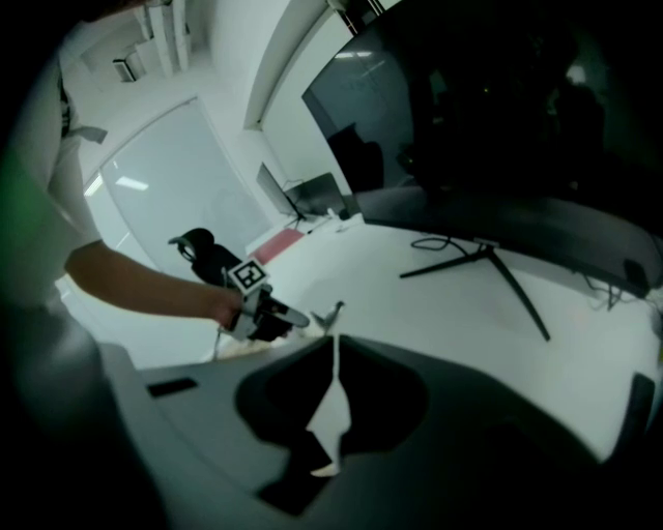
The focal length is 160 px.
What depth does the camera see the clip at <330, 317> at?
36.4 centimeters
Does the camera see the spot at <194, 275> from a shorter distance than the spot at <411, 295>?
no
Identify the one closer to the camera: the spot at <382, 240> or the spot at <353, 287>.
the spot at <353, 287>
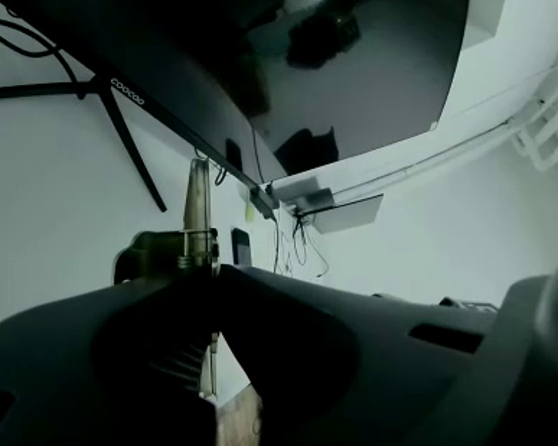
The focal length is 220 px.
What depth does the camera see the spot at <58, 173> at?
15.5 centimeters
Does the camera see the spot at <98, 243> from a shorter distance than the spot at <394, 224>?
yes
Identify the one closer to the camera: the spot at <279, 36> or the spot at <68, 179>.
the spot at <279, 36>
